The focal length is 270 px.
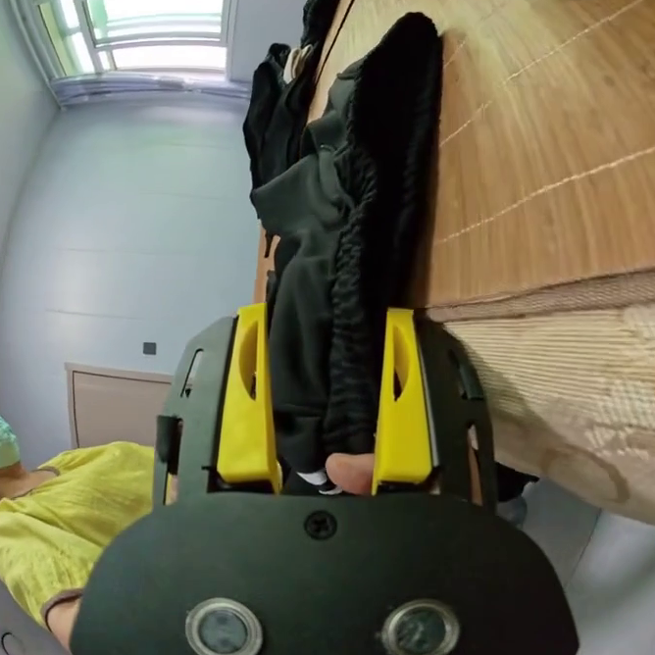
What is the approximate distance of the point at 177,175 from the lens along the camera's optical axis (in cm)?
180.6

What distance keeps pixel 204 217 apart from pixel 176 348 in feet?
3.369

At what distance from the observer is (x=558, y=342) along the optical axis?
6.5cm

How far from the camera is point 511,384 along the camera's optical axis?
0.083m

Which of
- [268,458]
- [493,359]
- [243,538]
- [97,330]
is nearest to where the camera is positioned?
[243,538]

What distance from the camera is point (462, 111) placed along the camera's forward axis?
0.344 ft

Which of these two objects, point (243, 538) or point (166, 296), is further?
point (166, 296)

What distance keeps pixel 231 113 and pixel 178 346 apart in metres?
2.081

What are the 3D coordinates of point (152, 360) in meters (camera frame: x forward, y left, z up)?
(1.807, 1.318, -0.259)

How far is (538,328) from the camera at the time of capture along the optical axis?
0.239 ft

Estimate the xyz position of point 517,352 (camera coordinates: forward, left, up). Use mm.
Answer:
(81, -65, -9)

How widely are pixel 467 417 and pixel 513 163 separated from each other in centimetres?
9.6

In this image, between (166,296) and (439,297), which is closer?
(439,297)

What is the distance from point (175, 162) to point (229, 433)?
2.531 meters

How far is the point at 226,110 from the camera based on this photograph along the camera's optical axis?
1.890m

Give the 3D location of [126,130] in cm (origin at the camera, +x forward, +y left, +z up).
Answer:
(162.9, 179.0, 172.3)

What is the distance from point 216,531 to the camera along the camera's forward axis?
4.3 centimetres

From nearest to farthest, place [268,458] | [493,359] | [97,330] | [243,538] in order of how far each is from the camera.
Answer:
[243,538] < [268,458] < [493,359] < [97,330]

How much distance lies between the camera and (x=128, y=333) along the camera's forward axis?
5.731 ft

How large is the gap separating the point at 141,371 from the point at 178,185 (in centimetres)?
148.2

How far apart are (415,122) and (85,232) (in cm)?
256.4

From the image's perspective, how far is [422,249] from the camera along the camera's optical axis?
141 mm

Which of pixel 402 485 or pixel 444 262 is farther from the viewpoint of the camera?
pixel 444 262
